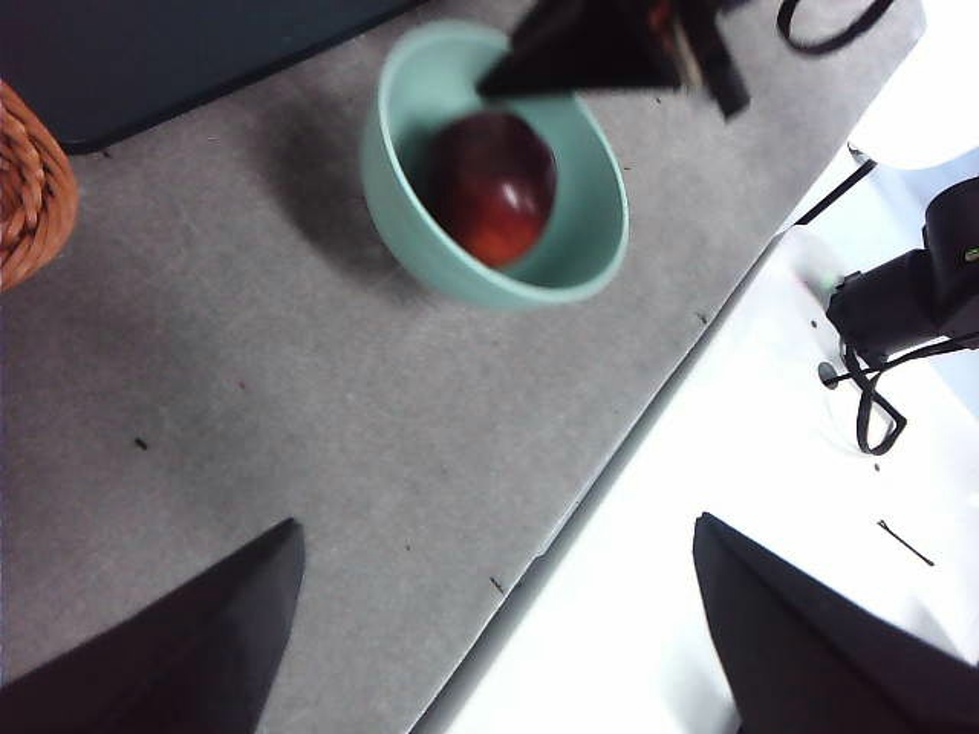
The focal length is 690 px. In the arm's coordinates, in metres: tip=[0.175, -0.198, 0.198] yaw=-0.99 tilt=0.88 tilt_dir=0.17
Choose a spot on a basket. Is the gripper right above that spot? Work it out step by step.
Basket: at (39, 190)
Spot straight below the gripper: (303, 616)
Gap right in the image ≈ -0.107 m
Gap up in the image ≈ 0.114 m
Image right, in the arm's axes = (cos(yaw), sin(yaw)) = (cos(-0.99), sin(-0.99)) = (0.549, -0.836)
Image up, in the arm's axes = (-sin(yaw), cos(yaw)) = (0.836, 0.549)
Move = gap right · image right + gap up · image up = -0.107 · (0.549, -0.836) + 0.114 · (0.836, 0.549) = (0.037, 0.152) m
Goal = tip + move = (0.175, -0.198) + (0.037, 0.152) = (0.212, -0.046) m
Length of the move = √(0.037² + 0.152²) = 0.156 m
Lined up (within 0.02 m)? 0.156 ≥ 0.02, so no
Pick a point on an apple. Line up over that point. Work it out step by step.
Apple: at (491, 179)
Spot straight below the gripper: (303, 616)
Gap right in the image ≈ 0.041 m
Gap up in the image ≈ 0.162 m
Image right, in the arm's axes = (cos(yaw), sin(yaw)) = (cos(-0.99), sin(-0.99)) = (0.549, -0.836)
Image up, in the arm's axes = (-sin(yaw), cos(yaw)) = (0.836, 0.549)
Move = gap right · image right + gap up · image up = 0.041 · (0.549, -0.836) + 0.162 · (0.836, 0.549) = (0.158, 0.055) m
Goal = tip + move = (0.175, -0.198) + (0.158, 0.055) = (0.333, -0.143) m
Length of the move = √(0.158² + 0.055²) = 0.167 m
Lined up before the move (within 0.02 m)? 0.167 ≥ 0.02, so no
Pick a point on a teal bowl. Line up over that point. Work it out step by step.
Teal bowl: at (436, 64)
Spot straight below the gripper: (303, 616)
Gap right in the image ≈ 0.015 m
Gap up in the image ≈ 0.212 m
Image right, in the arm's axes = (cos(yaw), sin(yaw)) = (cos(-0.99), sin(-0.99)) = (0.549, -0.836)
Image up, in the arm's axes = (-sin(yaw), cos(yaw)) = (0.836, 0.549)
Move = gap right · image right + gap up · image up = 0.015 · (0.549, -0.836) + 0.212 · (0.836, 0.549) = (0.185, 0.104) m
Goal = tip + move = (0.175, -0.198) + (0.185, 0.104) = (0.360, -0.094) m
Length of the move = √(0.185² + 0.104²) = 0.212 m
Lined up before the move (within 0.02 m)? 0.212 ≥ 0.02, so no
